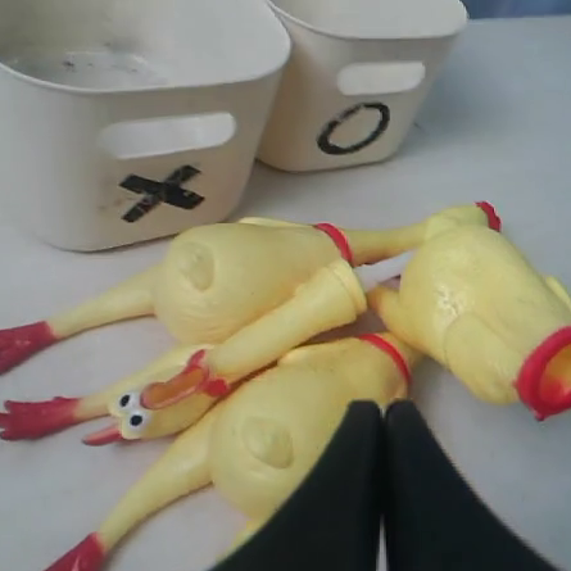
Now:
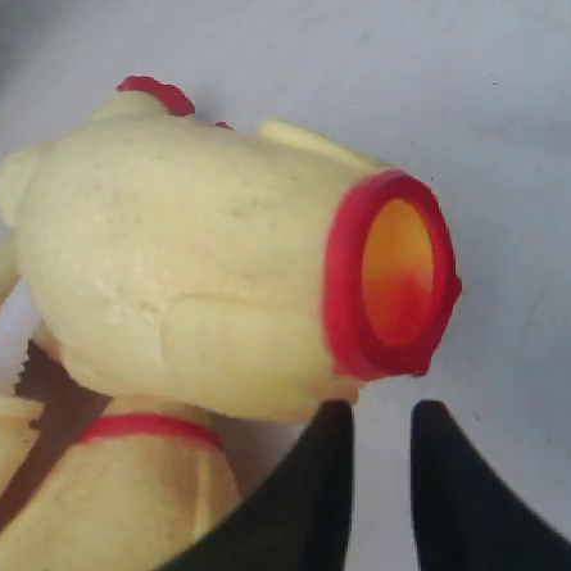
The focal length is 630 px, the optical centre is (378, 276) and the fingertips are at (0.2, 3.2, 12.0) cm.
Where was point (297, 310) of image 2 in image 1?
[518, 350]
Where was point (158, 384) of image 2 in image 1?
[429, 337]
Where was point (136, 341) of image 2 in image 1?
[439, 316]
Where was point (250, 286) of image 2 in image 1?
[504, 329]
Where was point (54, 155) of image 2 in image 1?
[461, 226]
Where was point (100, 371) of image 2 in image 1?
[408, 316]
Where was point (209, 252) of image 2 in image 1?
[497, 305]
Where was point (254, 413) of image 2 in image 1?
[463, 375]
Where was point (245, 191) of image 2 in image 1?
[530, 296]
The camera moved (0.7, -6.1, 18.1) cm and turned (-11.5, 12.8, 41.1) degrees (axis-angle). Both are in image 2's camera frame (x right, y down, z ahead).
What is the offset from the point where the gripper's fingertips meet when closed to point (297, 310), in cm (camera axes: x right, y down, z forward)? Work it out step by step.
In image 1: (518, 350)
Lens distortion: small
Without the rotation = (518, 350) rotated by (11.5, -12.8, -41.1) degrees = (357, 173)
Shift in y = 173 − 310 = -137 px
Pixels from centre = 173 − 276 = -103 px
Depth = (focal length × move down − pixels from centre × move ahead) ÷ shift = (630 × (-6.1) − (-103) × 18.1) ÷ (-137) = (-3843 − (-1864.3)) ÷ (-137) = -1978.7 ÷ (-137) = 14.4 cm
Right of the camera = (x − centre x) × depth ÷ focal length = (297 − 378) × 14.4 ÷ 630 = -1.9 cm
Down from the camera = (y − centre y) × depth ÷ focal length = (310 − 276) × 14.4 ÷ 630 = 0.8 cm
From the fingertips = (right, down, depth) − fingertips = (-1.9, 0.8, 14.4) − (0.2, 3.2, 12.0) = (-2.1, -2.4, 2.4) cm
Between the fingers? no
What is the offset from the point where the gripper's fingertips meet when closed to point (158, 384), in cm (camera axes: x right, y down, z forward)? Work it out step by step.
In image 1: (429, 337)
Lens distortion: small
Without the rotation = (429, 337) rotated by (11.5, -12.8, -41.1) degrees = (283, 220)
Shift in y = 220 − 384 = -164 px
Pixels from centre = 220 − 276 = -56 px
Depth = (focal length × move down − pixels from centre × move ahead) ÷ shift = (630 × (-6.1) − (-56) × 18.1) ÷ (-164) = (-3843 − (-1013.6)) ÷ (-164) = -2829.4 ÷ (-164) = 17.3 cm
Right of the camera = (x − centre x) × depth ÷ focal length = (158 − 378) × 17.3 ÷ 630 = -6.0 cm
Down from the camera = (y − centre y) × depth ÷ focal length = (384 − 276) × 17.3 ÷ 630 = 3.0 cm
From the fingertips = (right, down, depth) − fingertips = (-6.0, 3.0, 17.3) − (0.2, 3.2, 12.0) = (-6.2, -0.2, 5.3) cm
Between the fingers? no
